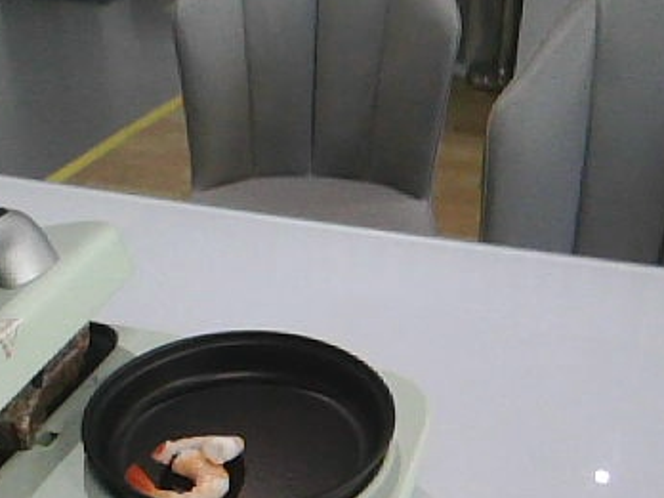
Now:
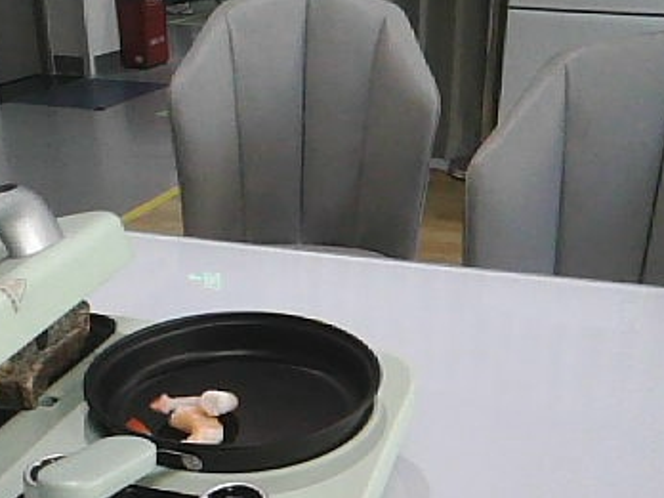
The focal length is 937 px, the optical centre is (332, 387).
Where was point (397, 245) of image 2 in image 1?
[412, 180]
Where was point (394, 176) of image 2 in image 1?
[410, 106]
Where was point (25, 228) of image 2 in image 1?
[16, 256]
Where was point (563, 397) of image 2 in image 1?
[585, 409]
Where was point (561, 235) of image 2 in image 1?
[585, 191]
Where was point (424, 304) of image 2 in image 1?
[441, 289]
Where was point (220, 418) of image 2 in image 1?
[225, 466]
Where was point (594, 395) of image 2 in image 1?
[617, 407]
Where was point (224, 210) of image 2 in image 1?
[232, 140]
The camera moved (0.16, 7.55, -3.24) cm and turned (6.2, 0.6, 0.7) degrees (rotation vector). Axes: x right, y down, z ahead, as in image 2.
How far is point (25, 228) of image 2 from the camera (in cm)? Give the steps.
Match in image 1: (16, 256)
Lens distortion: small
Without the rotation = (16, 256) rotated by (-6.2, -0.6, -0.7) degrees = (7, 362)
Shift in y = 362 − 228 = 134 px
Pixels from centre = 362 − 387 = -25 px
Depth = (focal length × move down − pixels from centre × move ahead) / shift = (937 × 7.55 − (-25) × (-3.24)) / 134 = (7074.35 − 81) / 134 = 6993.35 / 134 = 52.2 cm
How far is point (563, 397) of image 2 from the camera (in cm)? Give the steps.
Match in image 1: (585, 409)
Lens distortion: small
Without the rotation = (585, 409) rotated by (-6.2, -0.6, -0.7) degrees = (577, 508)
Shift in y = 508 − 397 = 111 px
Pixels from centre = 508 − 387 = 121 px
Depth = (focal length × move down − pixels from centre × move ahead) / shift = (937 × 7.55 − 121 × (-3.24)) / 111 = (7074.35 − (-392.04)) / 111 = 7466.39 / 111 = 67.3 cm
